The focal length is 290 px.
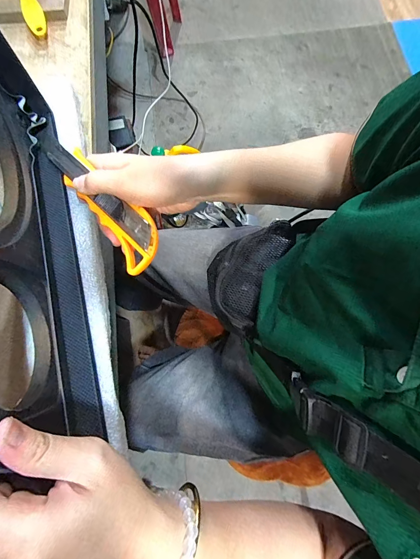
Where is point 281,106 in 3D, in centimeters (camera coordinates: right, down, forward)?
(34.1, -83.6, 134.1)

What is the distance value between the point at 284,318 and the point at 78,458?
221 mm

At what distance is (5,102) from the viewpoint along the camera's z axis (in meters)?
0.228

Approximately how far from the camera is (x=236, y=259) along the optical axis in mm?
443

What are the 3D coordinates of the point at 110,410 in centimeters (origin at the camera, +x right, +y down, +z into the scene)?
(-8.2, 10.5, 24.3)

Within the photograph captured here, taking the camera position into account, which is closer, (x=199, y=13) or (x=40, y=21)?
(x=40, y=21)

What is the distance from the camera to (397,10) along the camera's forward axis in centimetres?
149.9

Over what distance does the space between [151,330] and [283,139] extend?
102.8 cm

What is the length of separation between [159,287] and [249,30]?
5.162ft

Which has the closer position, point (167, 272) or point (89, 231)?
point (89, 231)

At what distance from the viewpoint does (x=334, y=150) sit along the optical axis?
0.287 meters

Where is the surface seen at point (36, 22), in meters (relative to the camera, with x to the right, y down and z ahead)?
(-0.226, -0.336, 0.336)

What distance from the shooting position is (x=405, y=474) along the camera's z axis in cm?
18.8

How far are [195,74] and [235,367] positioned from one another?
1427mm

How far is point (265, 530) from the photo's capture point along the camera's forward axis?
25.0 centimetres

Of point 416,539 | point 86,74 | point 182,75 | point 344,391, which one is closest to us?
point 416,539

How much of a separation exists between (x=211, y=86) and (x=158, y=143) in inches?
15.81

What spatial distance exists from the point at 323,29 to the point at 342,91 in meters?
0.380

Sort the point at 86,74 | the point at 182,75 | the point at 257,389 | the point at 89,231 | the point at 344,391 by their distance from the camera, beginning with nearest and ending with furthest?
the point at 344,391, the point at 89,231, the point at 86,74, the point at 257,389, the point at 182,75

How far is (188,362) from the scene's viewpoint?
540mm

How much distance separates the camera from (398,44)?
138.1cm

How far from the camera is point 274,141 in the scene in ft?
4.238

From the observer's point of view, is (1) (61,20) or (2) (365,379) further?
(1) (61,20)
